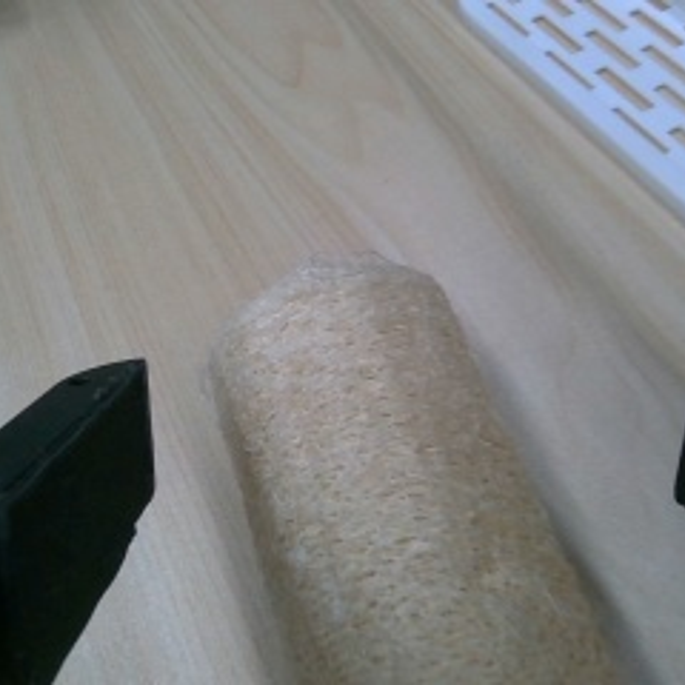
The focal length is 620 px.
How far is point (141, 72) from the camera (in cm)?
21.4
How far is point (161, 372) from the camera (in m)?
0.16
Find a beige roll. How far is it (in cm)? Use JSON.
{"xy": [423, 577], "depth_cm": 8.4}
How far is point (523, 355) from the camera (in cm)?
15.1
